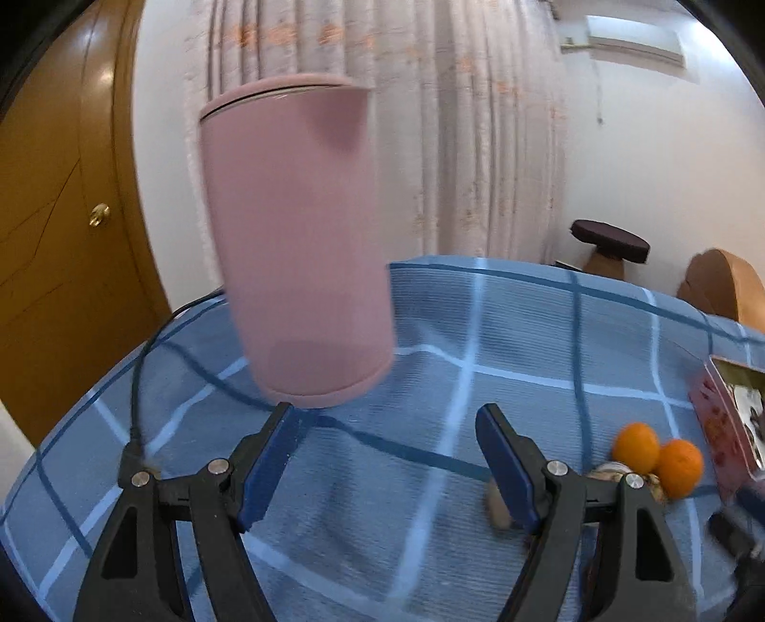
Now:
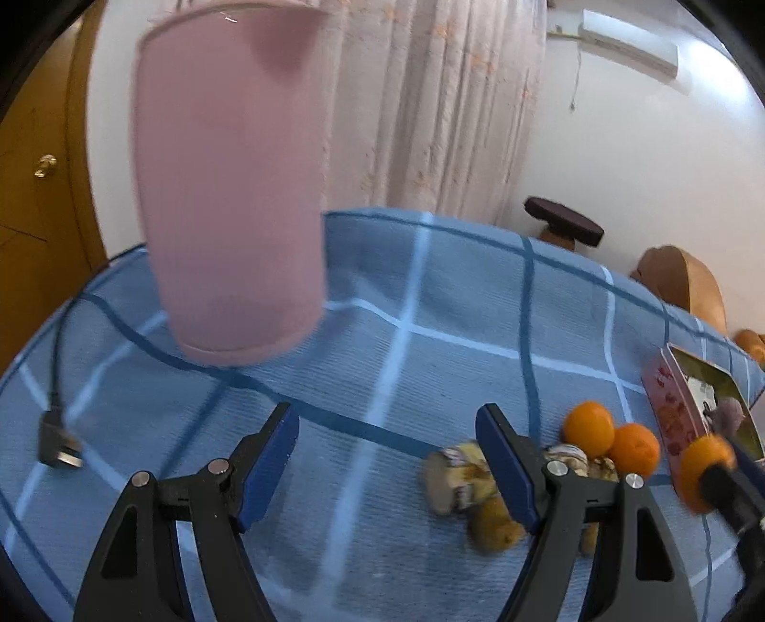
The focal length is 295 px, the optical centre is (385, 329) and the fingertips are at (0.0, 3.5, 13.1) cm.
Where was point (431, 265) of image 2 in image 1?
[488, 308]
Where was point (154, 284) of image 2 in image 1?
[233, 332]
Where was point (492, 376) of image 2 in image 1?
[549, 407]
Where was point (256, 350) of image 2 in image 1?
[336, 393]
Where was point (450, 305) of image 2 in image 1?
[507, 343]
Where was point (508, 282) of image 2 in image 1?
[558, 317]
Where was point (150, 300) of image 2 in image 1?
[230, 347]
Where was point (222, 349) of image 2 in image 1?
[304, 392]
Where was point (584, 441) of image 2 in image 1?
[630, 459]
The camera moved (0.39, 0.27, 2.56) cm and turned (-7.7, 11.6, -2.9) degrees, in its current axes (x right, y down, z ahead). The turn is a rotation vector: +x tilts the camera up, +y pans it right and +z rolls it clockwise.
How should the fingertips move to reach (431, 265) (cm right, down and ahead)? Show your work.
In image 1: (488, 308)
Lens distortion: small
Corrected for the turn = (488, 308) rotated by (7.7, -11.6, 2.9) degrees = (428, 273)
Disparity in y = 273 − 265 = 8 px, too small to triangulate
Depth by eye ≈ 25.1 cm
Right of the camera ≈ 4.1 cm
Down from the camera ≈ -5.6 cm
From the fingertips = (right, down, depth) − fingertips = (4.1, -5.6, 25.1) − (0.0, 3.5, 13.1) = (4.1, -9.1, 12.0) cm
Is that point where the fingertips would close? no
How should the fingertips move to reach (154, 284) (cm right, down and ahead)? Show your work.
In image 1: (233, 332)
Lens distortion: too large to triangulate
Depth by eye ≈ 21.5 cm
Right of the camera ≈ -22.0 cm
Down from the camera ≈ -4.3 cm
From the fingertips = (right, down, depth) − fingertips = (-22.0, -4.3, 21.5) − (0.0, 3.5, 13.1) = (-22.0, -7.8, 8.4) cm
Is that point where the fingertips would close? no
